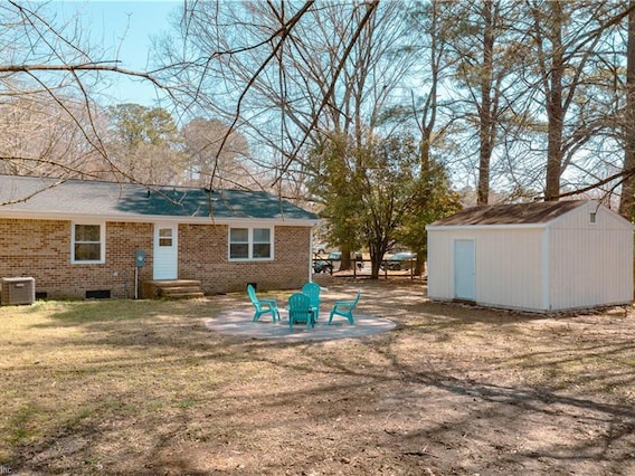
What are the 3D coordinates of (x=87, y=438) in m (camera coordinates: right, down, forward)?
(-2.01, 1.76, 4.71)

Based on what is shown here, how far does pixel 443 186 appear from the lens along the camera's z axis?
24.1m

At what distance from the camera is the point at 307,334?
394 inches

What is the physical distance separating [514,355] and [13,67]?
767 centimetres

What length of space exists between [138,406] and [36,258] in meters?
11.0

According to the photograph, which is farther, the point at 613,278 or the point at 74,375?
the point at 613,278

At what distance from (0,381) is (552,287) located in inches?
449

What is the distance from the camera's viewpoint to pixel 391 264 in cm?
3307

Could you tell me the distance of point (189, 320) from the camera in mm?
11801

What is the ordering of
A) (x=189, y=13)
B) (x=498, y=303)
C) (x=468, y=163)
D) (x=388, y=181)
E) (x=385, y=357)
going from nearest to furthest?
1. (x=189, y=13)
2. (x=385, y=357)
3. (x=468, y=163)
4. (x=498, y=303)
5. (x=388, y=181)

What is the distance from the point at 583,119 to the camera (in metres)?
9.13

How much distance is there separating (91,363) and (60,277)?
8760 mm

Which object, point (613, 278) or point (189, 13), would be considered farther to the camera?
point (613, 278)

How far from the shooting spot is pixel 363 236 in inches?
993

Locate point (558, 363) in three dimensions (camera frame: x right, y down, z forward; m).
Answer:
(3.61, 1.89, 7.88)

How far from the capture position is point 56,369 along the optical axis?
716 centimetres

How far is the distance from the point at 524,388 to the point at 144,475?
4.64 m

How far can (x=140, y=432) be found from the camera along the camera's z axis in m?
4.87

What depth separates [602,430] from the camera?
5.04m

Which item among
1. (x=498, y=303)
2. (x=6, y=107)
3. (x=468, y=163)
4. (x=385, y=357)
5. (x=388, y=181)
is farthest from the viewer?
(x=388, y=181)

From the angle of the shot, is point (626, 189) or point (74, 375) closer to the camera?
point (74, 375)

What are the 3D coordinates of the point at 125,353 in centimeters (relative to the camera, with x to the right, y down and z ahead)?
(-293, 177, 821)

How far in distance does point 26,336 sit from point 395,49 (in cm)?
1361
